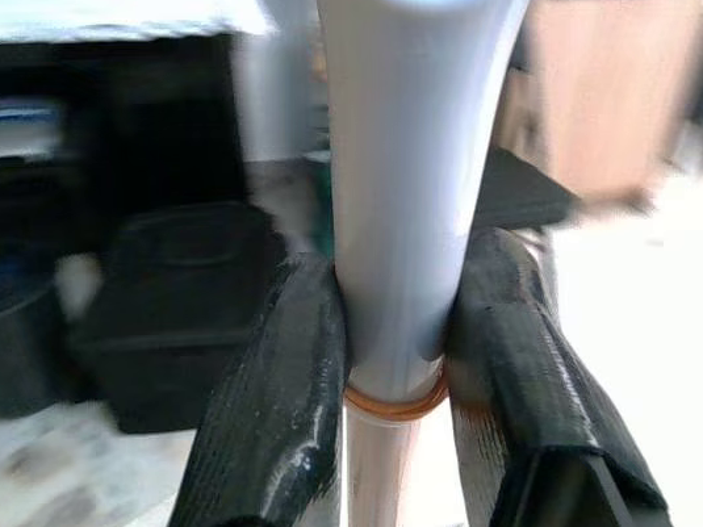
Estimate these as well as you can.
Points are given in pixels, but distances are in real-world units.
Measured point to point, pixel column 477, row 268 and pixel column 338, row 93 are four centimetres apart.
The distance from the camera to pixel column 477, row 268 comes out to nine centimetres.
For pixel column 118, row 517 versus pixel column 436, row 387, the deeper object is pixel column 118, row 517.
Of pixel column 32, row 440 and pixel column 338, row 93, the more remote from the camera is pixel column 32, row 440.
Between pixel column 32, row 440 and pixel column 118, row 517, the distance is twenty-four centimetres.
The camera sees pixel column 139, row 440 at a depth of ninety-five centimetres.
In this image, the depth of pixel column 105, row 389 is roughly eighty-nine centimetres.
Taking depth into account, pixel column 436, row 387 and pixel column 139, row 440 are ninety-eight centimetres apart.
